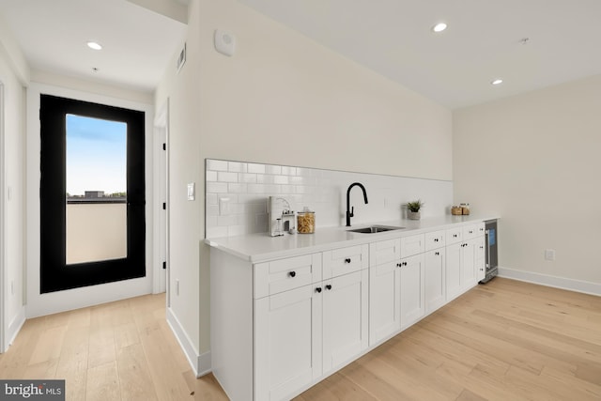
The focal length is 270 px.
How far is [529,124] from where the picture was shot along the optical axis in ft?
11.8

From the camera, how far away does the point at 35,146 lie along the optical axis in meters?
2.53

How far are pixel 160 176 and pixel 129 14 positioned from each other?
178 centimetres

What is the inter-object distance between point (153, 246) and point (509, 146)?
195 inches

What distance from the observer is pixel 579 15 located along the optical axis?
2.08 metres

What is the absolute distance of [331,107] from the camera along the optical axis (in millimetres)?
2547

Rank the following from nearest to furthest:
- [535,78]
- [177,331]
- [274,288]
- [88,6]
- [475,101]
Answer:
[274,288]
[88,6]
[177,331]
[535,78]
[475,101]

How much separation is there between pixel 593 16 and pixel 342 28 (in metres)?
1.97

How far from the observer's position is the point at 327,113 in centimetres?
251

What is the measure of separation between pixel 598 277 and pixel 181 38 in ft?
16.6

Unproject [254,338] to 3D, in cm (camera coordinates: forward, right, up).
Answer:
(130, -22, -68)

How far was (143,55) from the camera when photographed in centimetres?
236

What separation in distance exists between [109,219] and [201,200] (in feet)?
6.38

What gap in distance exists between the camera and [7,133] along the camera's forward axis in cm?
209

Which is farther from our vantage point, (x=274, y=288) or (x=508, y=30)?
(x=508, y=30)

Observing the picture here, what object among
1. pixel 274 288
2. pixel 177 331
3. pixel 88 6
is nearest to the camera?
pixel 274 288

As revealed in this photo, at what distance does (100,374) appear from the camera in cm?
175

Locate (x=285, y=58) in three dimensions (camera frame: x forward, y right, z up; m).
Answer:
(2.21, -0.12, 1.18)

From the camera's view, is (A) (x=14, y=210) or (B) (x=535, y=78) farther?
(B) (x=535, y=78)

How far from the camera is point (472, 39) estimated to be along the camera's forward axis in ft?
7.91

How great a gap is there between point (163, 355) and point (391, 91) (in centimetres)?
348

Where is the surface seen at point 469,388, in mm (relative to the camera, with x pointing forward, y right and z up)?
(1610, 1024, -1141)
